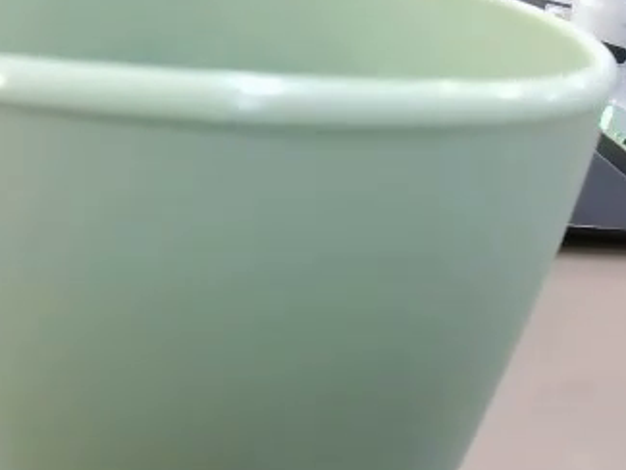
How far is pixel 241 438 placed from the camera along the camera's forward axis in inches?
2.33

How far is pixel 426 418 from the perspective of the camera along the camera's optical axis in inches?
2.63

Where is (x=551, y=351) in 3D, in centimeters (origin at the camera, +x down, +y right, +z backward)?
(5.1, 10.9, -30.0)

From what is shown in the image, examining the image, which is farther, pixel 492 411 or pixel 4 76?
pixel 492 411

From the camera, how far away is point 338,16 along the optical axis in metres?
0.101

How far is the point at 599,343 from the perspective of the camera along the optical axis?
311 mm

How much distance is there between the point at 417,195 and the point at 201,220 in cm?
1.6

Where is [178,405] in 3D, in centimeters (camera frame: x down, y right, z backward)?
(1.4, -1.1, -5.6)

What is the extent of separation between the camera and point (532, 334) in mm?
312

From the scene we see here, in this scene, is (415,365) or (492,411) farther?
(492,411)

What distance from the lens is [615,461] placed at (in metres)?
0.242

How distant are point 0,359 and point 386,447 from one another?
37 millimetres

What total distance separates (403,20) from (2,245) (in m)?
0.068

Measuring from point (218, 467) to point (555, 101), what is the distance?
0.044 meters

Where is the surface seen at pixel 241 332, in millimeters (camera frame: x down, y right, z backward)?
(8, -5, -54)

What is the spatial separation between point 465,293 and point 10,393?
41 millimetres

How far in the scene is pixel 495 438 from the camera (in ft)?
0.810

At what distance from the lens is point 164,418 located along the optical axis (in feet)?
0.187

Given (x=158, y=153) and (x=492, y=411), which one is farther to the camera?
(x=492, y=411)

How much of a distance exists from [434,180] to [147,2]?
0.064 m

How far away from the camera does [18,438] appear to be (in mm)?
60
